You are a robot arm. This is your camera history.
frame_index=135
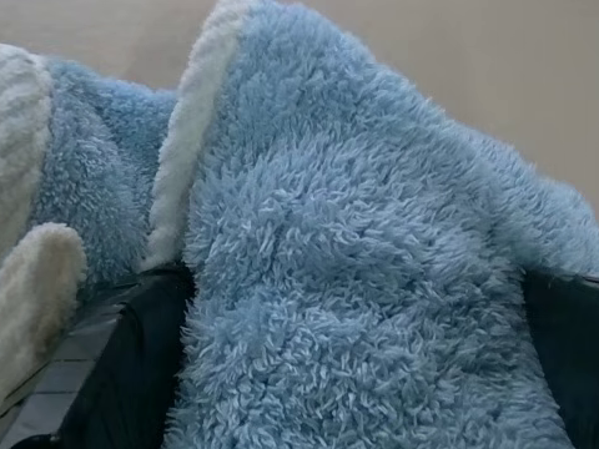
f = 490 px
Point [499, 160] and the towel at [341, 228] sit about 0.04 m from each other.
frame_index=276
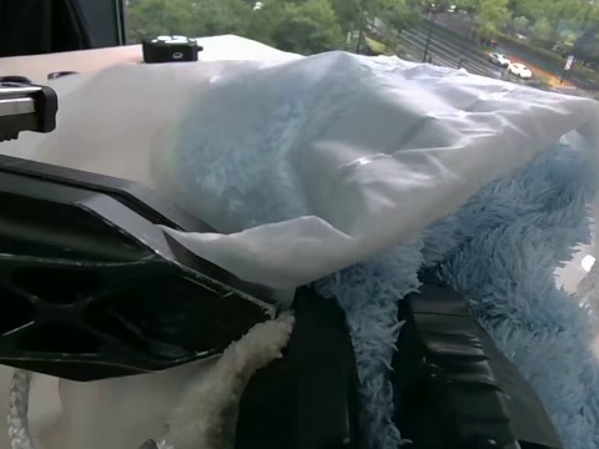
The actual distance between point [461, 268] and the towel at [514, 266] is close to 0.01 m.
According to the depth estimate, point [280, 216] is 0.10 m from the camera.
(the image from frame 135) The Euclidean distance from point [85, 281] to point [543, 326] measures 0.08 m.
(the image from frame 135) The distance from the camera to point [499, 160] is 0.10 m.
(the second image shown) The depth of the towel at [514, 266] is 0.09 m.
